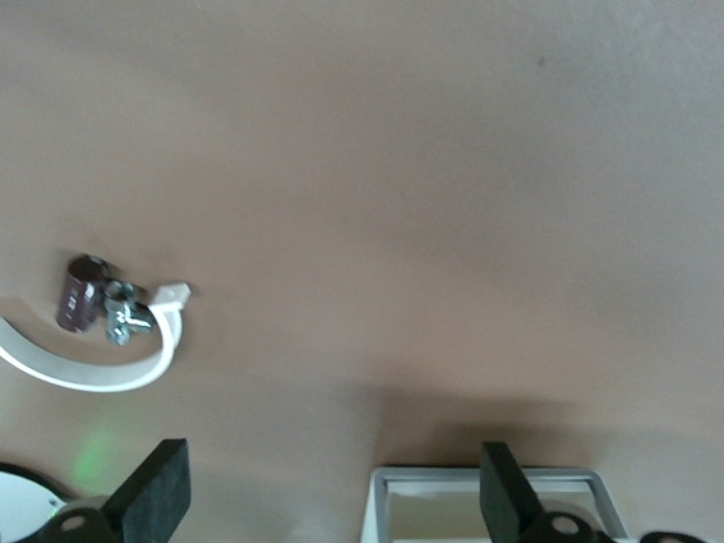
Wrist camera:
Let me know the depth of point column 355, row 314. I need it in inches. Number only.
16.9

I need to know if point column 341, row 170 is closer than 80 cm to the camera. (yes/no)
yes

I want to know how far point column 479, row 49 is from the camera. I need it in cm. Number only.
29.8

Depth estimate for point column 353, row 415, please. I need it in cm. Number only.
52.0

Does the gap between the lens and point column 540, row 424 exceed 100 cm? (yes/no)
no

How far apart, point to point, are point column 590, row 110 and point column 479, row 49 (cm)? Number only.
8.7

